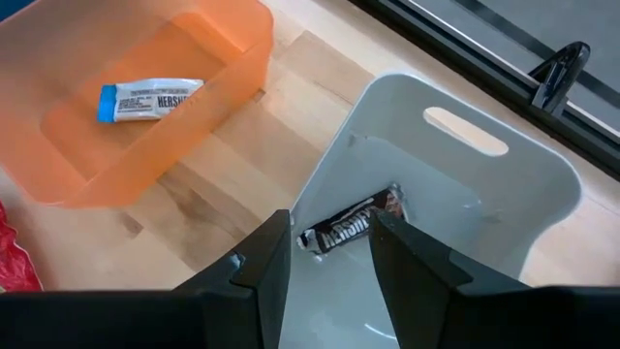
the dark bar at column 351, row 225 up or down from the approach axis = Down.
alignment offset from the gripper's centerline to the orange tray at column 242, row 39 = 6.8 centimeters to the left, then 6.8 centimeters up.
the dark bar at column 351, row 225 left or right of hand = Right.
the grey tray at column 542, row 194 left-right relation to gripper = Right.
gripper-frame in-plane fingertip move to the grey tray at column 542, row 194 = 13.3 centimeters to the right, then 2.5 centimeters down.
